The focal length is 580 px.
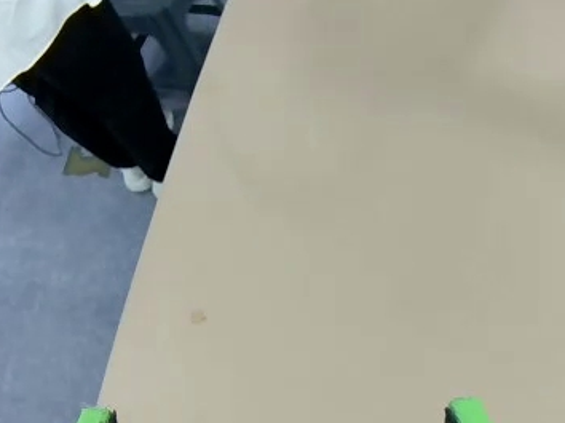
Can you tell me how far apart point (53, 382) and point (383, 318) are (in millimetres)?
1366

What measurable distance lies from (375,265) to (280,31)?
1.287 ft

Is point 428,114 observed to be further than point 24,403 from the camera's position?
No

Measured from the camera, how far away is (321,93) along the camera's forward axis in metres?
0.780

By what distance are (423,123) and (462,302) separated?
0.240 meters

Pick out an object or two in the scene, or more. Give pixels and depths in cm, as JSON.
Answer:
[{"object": "tan table", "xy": [412, 154], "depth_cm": 71.5}]

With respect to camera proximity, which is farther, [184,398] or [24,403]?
[24,403]

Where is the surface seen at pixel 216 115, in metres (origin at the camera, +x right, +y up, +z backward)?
(-0.092, 0.134, -0.799)

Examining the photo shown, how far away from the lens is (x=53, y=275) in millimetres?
1797

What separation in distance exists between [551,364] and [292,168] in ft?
1.299

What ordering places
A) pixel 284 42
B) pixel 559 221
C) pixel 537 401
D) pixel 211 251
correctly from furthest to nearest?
pixel 284 42
pixel 211 251
pixel 559 221
pixel 537 401

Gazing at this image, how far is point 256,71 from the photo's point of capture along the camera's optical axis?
32.22 inches

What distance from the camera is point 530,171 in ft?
2.216

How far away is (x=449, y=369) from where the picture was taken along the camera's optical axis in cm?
60.1

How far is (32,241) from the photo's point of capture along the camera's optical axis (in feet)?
6.123

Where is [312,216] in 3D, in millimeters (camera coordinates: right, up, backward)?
(36, -6, -708)

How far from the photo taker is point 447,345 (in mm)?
612

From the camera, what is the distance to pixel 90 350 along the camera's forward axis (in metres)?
1.665
